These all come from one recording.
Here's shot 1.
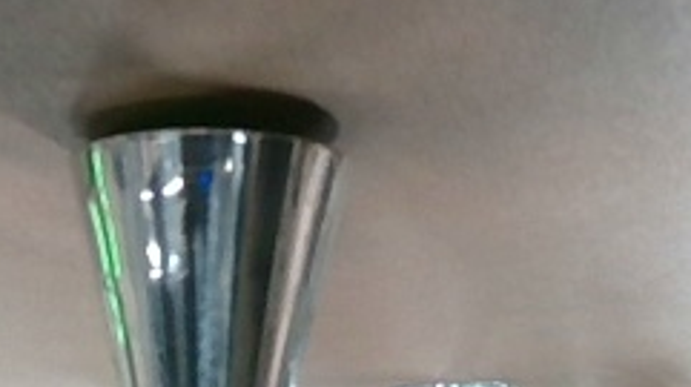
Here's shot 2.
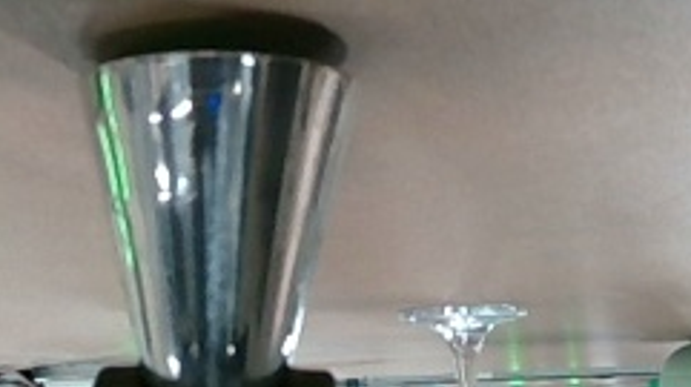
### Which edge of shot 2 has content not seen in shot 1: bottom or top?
bottom

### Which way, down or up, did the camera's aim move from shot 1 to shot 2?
down

